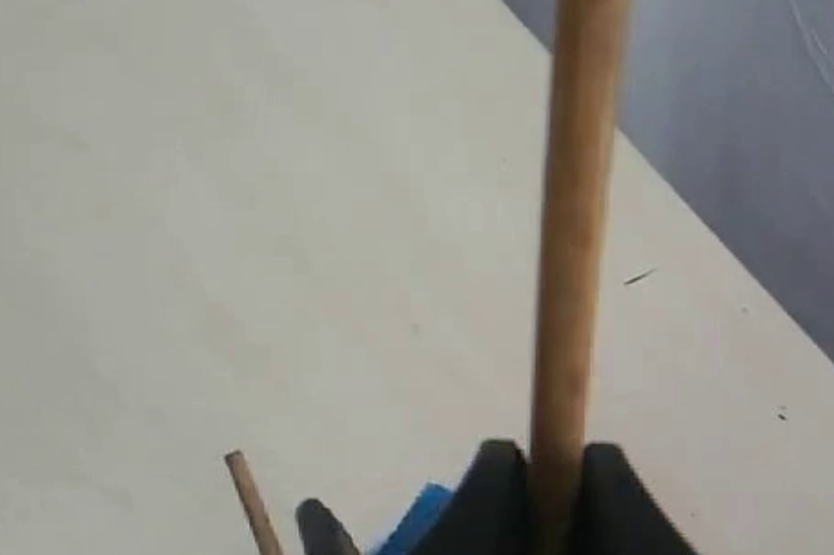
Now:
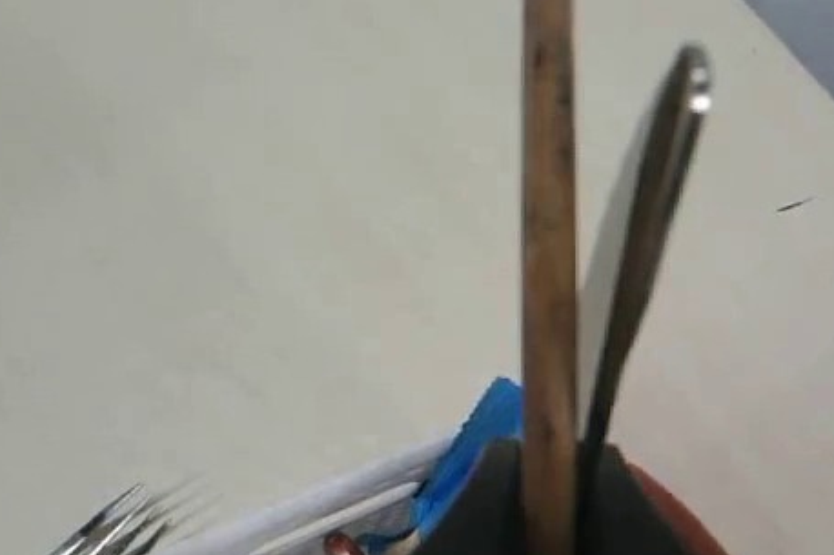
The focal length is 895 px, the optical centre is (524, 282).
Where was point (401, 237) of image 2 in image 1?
[272, 325]
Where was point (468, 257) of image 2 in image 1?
[342, 342]
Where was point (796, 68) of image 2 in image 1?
[631, 151]
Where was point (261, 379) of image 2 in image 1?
[130, 484]
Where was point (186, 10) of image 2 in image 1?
[26, 90]
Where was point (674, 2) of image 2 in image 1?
[520, 89]
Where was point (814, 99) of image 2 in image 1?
[648, 180]
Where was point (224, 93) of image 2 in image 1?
[73, 179]
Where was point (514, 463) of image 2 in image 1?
on the gripper
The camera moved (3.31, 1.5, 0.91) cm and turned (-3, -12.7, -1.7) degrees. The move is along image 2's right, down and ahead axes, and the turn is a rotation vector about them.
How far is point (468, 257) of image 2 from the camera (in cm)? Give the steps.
Match in image 1: (342, 342)
Lens distortion: small
With the camera's turn undone = (342, 342) rotated by (3, 12.7, 1.7) degrees = (542, 292)
Parallax in x = 542 − 468 = 74 px
Pixels from centre = 542 − 524 = 18 px
Depth = (focal length × move right − pixels from centre × move ahead) / parallax = (895 × 3.31 − 18 × 0.91) / 74 = (2962.45 − 16.38) / 74 = 2946.07 / 74 = 39.8 cm
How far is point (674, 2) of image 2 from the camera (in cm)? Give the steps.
Match in image 1: (520, 89)
Lens distortion: small
With the camera's turn undone = (520, 89) rotated by (3, 12.7, 1.7) degrees = (730, 37)
Parallax in x = 730 − 674 = 56 px
Pixels from centre = 730 − 524 = 206 px
Depth = (focal length × move right − pixels from centre × move ahead) / parallax = (895 × 3.31 − 206 × 0.91) / 56 = (2962.45 − 187.46) / 56 = 2774.99 / 56 = 49.6 cm
